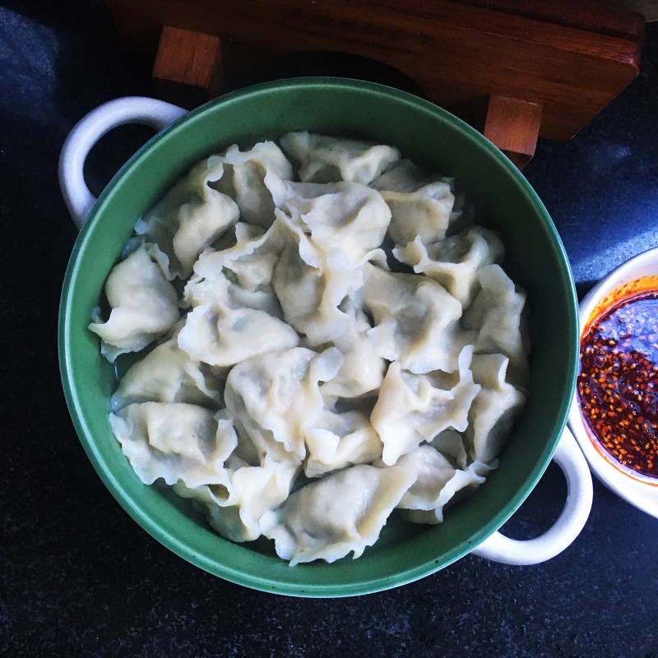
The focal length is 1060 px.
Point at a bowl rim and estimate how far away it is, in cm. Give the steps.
Position in the image: (169, 537)
Endpoints: (215, 574), (420, 101)
Size in the image = √((420 − 215)² + (574 − 101)²) = 516 px
Physical size ≈ 20.5 cm
Distance = focal length × physical size / size in the image = 1060 × 20.5 / 516 = 42.1 cm
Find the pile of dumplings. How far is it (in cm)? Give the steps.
Position in the image: (313, 345)
Endpoints: (113, 270), (514, 418)
Size in the image = √((514 − 113)² + (418 − 270)²) = 427 px
Physical size ≈ 18.5 cm
Distance = focal length × physical size / size in the image = 1060 × 18.5 / 427 = 45.9 cm
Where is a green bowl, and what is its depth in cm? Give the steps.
Position in the image: (417, 144)
Endpoints: (298, 82), (363, 592)
Size in the image = √((363 − 298)² + (592 − 82)²) = 514 px
Physical size ≈ 21.3 cm
Distance = focal length × physical size / size in the image = 1060 × 21.3 / 514 = 43.9 cm
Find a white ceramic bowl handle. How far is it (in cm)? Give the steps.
Position in the image: (563, 522)
Endpoints: (513, 563), (586, 461)
Size in the image = √((586 − 513)² + (563 − 461)²) = 125 px
Physical size ≈ 5.1 cm
Distance = focal length × physical size / size in the image = 1060 × 5.1 / 125 = 43.2 cm
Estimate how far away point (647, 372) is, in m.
0.516
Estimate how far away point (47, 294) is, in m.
0.499
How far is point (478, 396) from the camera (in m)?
0.456
